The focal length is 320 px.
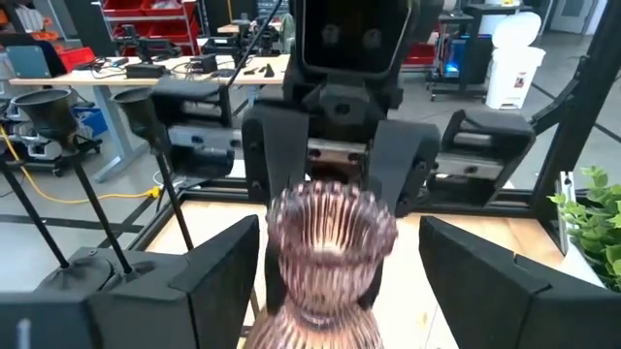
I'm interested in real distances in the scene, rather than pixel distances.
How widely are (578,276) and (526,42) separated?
4005 mm

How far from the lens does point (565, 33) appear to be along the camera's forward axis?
16.967 ft

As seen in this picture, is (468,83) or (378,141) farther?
(468,83)

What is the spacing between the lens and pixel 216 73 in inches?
79.83

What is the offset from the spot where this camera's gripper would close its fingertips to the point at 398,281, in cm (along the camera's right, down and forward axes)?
(12.3, 14.4, 38.1)

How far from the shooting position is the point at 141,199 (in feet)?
7.440

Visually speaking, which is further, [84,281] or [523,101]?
[523,101]

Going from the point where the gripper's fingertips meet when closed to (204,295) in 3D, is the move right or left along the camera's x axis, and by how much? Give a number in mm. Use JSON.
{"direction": "left", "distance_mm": 33}

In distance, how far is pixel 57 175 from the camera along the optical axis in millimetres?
2537

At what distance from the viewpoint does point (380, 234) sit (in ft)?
0.307

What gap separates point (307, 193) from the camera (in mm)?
100

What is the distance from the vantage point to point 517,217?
0.607 meters

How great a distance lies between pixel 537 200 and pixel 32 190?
10.244ft

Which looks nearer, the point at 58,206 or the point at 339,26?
the point at 339,26

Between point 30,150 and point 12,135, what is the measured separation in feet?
0.499

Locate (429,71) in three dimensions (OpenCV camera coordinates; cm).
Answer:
(161.2, -147.8, 433.4)

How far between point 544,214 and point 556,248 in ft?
0.245

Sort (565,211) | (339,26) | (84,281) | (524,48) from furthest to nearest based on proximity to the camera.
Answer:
(524,48) → (84,281) → (565,211) → (339,26)

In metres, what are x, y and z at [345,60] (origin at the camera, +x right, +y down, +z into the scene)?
(0.016, -0.056, 0.149)

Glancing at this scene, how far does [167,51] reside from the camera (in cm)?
223.1

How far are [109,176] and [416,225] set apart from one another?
2710 mm

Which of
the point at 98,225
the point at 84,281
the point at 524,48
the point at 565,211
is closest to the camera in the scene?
the point at 565,211

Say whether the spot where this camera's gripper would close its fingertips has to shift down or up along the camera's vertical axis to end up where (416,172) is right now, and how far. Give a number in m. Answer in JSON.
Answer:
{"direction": "up", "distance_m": 0.022}

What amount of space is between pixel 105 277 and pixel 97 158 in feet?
9.882

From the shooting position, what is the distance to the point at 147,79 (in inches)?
79.09

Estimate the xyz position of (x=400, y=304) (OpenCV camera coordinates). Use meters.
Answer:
(0.127, 0.185, 0.455)

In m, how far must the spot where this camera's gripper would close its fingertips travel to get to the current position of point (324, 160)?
0.059
